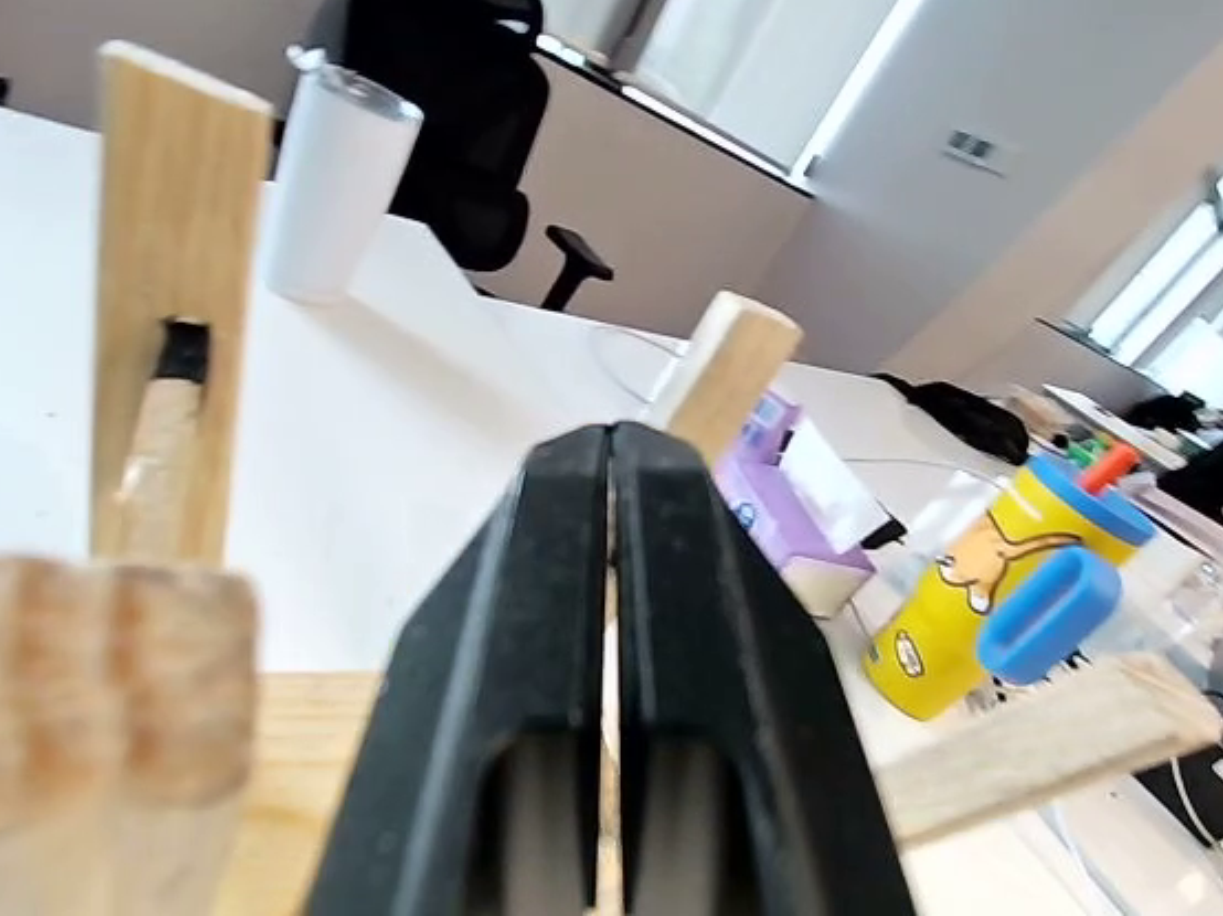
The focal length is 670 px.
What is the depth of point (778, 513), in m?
0.532
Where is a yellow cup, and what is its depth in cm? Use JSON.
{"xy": [923, 663], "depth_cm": 48.0}
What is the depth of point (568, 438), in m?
0.089
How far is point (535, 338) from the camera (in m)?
0.737
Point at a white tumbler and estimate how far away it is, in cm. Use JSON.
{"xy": [349, 137], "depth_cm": 48.2}
